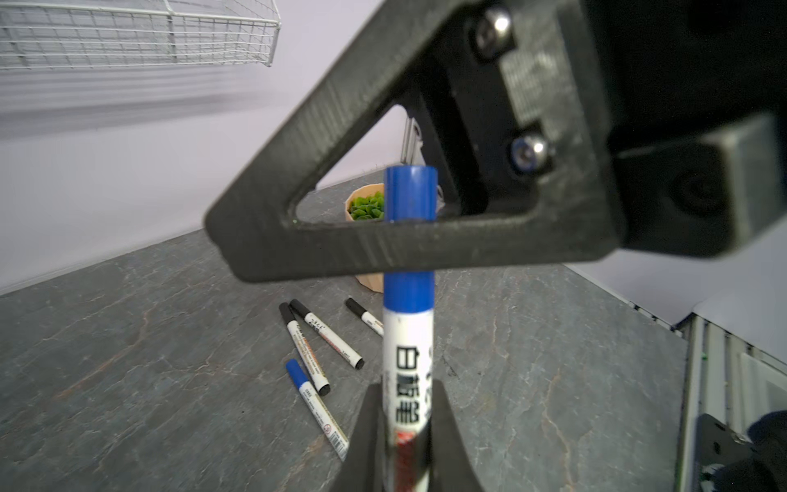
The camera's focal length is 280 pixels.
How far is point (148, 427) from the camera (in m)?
0.28
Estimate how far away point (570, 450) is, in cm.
31.7
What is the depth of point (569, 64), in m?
0.05
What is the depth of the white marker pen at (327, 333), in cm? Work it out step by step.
Physical span ~ 13.5 cm
Edges: (292, 299), (362, 366)
Span in the image = sqrt((362 - 292)**2 + (366 - 299)**2) = 97 px
Depth = focal length * physical span / span in the image = 280 * 13.5 / 97 = 39.0 cm
